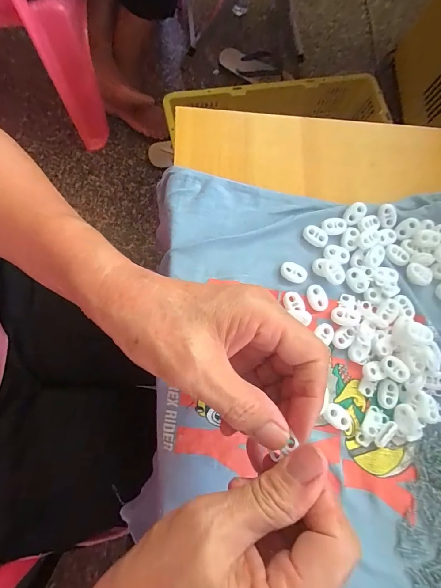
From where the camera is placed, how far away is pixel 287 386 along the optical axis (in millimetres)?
189

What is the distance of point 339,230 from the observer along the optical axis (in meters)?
0.281

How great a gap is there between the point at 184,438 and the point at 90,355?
0.205 metres

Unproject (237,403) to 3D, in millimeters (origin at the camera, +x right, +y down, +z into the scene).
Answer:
(8, 53, 156)

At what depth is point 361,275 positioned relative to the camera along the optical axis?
27.3 centimetres

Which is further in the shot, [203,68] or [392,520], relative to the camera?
[203,68]

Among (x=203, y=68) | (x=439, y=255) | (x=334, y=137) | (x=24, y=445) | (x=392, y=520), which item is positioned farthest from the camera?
(x=203, y=68)

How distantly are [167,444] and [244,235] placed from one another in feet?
0.570

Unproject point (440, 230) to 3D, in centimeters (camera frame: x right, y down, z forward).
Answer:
(19.6, -5.7, 28.5)

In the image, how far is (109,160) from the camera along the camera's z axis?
34.43 inches

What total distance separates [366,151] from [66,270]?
297 mm

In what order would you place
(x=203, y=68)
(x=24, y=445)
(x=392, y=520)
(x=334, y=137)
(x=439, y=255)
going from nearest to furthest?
1. (x=392, y=520)
2. (x=439, y=255)
3. (x=334, y=137)
4. (x=24, y=445)
5. (x=203, y=68)

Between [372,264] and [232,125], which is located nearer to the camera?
[372,264]

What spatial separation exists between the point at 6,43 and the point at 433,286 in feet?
3.676

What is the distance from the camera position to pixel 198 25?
1014 millimetres

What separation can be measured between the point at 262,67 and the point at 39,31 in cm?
62.7

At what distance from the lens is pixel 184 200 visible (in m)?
0.275

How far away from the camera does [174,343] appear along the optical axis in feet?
0.501

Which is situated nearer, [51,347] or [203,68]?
[51,347]

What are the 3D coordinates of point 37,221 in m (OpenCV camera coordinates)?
(-0.112, -0.045, 0.195)

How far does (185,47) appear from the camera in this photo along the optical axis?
35.47 inches

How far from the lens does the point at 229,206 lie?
0.281 m

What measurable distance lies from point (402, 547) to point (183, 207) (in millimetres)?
312
